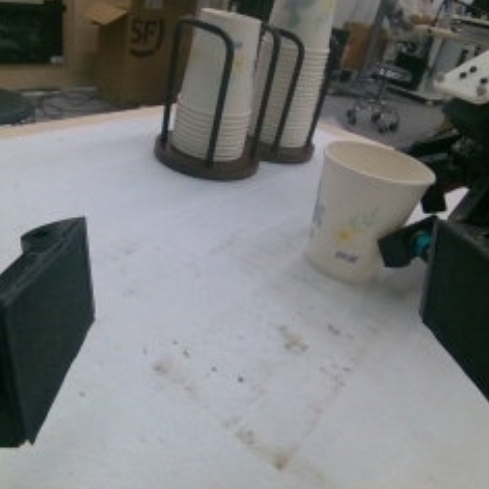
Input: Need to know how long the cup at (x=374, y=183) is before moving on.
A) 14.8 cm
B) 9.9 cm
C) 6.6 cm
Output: B) 9.9 cm
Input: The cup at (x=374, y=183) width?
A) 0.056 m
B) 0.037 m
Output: A) 0.056 m
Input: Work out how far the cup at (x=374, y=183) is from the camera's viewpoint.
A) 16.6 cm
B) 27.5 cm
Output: B) 27.5 cm
